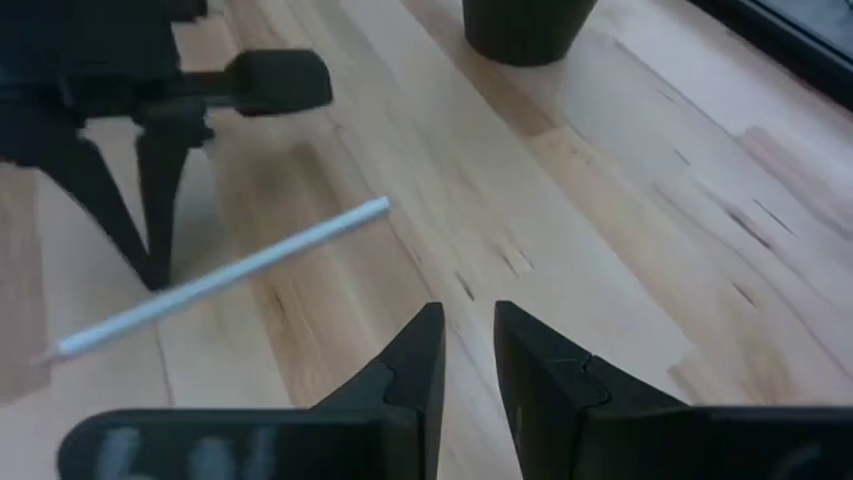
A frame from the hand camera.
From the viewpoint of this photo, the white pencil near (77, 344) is 7.5 inches away.
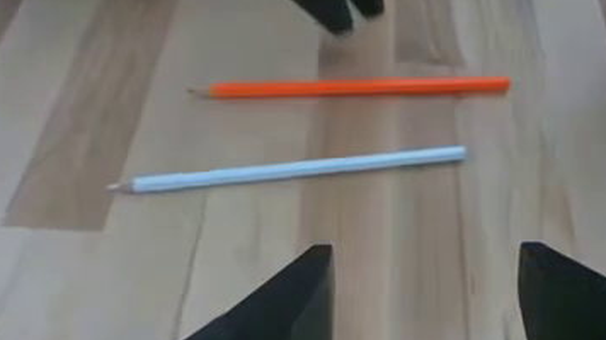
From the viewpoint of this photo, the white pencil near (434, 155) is 11.0 inches away.
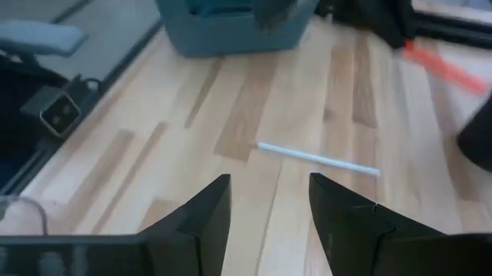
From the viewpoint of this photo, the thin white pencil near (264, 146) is 13.3 inches away.
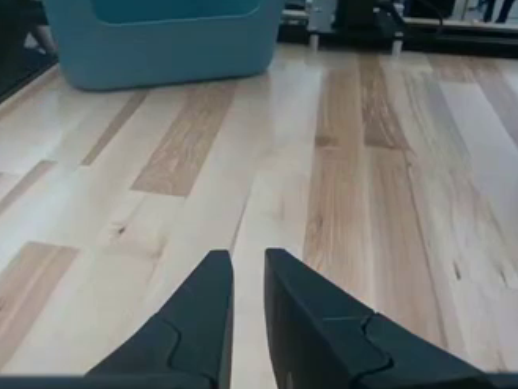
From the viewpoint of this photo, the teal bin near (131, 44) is 20.6 inches away.
